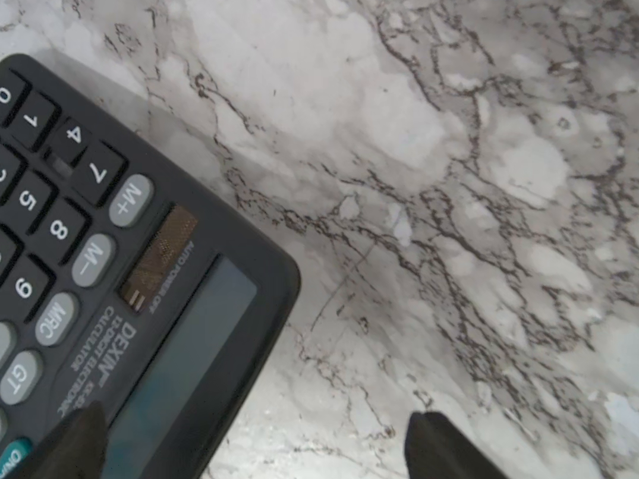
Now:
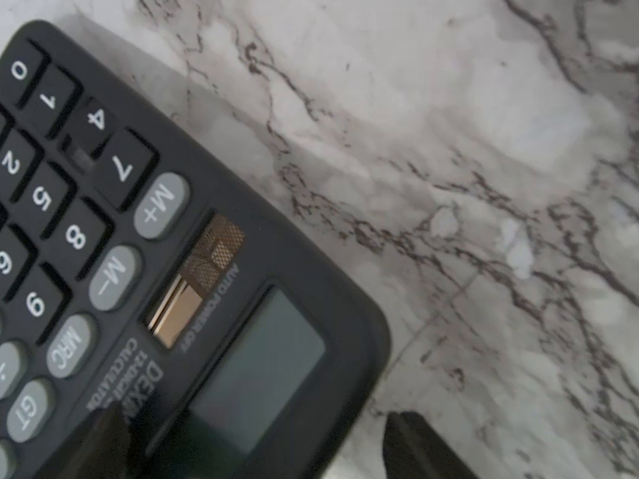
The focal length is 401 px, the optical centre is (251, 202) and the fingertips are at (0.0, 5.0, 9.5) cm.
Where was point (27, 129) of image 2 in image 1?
[11, 144]
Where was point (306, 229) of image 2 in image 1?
[246, 216]
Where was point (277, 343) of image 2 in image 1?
[223, 297]
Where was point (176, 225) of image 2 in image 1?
[144, 215]
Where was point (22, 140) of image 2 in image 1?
[8, 153]
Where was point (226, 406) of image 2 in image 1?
[188, 348]
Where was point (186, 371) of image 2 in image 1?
[154, 327]
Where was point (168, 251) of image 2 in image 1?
[137, 235]
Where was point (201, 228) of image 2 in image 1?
[163, 217]
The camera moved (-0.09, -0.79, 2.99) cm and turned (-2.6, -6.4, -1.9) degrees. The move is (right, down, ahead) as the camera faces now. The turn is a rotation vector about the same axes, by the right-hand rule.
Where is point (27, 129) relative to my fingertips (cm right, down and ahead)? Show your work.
Same point in image 1: (11, 144)
Lens distortion: small
With the camera's turn undone = (11, 144) rotated by (2.6, 6.4, 1.9) degrees = (69, 122)
Parallax in x = 69 − 27 = 42 px
Pixels from centre = 69 − 251 = -182 px
Depth = (focal length × move right − pixels from centre × move ahead) ÷ parallax = (401 × (-0.09) − (-182) × 2.99) ÷ 42 = (-36.09 − (-544.18)) ÷ 42 = 508.09 ÷ 42 = 12.1 cm
Right of the camera = (x − centre x) × depth ÷ focal length = (27 − 251) × 12.1 ÷ 401 = -6.8 cm
Down from the camera = (y − centre y) × depth ÷ focal length = (129 − 202) × 12.1 ÷ 401 = -2.2 cm
Offset = (right, down, depth) − fingertips = (-6.8, -2.2, 12.1) − (0.0, 5.0, 9.5) = (-6.8, -7.2, 2.6) cm
Is that point where the fingertips would close? no
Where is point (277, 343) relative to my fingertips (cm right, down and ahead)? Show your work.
Same point in image 1: (223, 297)
Lens distortion: small
With the camera's turn undone = (223, 297) rotated by (2.6, 6.4, 1.9) degrees = (265, 278)
Parallax in y = 278 − 343 = -65 px
Pixels from centre = 278 − 202 = 76 px
Depth = (focal length × move down − pixels from centre × move ahead) ÷ parallax = (401 × (-0.79) − 76 × 2.99) ÷ (-65) = (-316.79 − 227.24) ÷ (-65) = -544.03 ÷ (-65) = 8.4 cm
Right of the camera = (x − centre x) × depth ÷ focal length = (277 − 251) × 8.4 ÷ 401 = 0.5 cm
Down from the camera = (y − centre y) × depth ÷ focal length = (343 − 202) × 8.4 ÷ 401 = 3.0 cm
Offset = (right, down, depth) − fingertips = (0.5, 3.0, 8.4) − (0.0, 5.0, 9.5) = (0.5, -2.0, -1.1) cm
Is that point where the fingertips would close? no
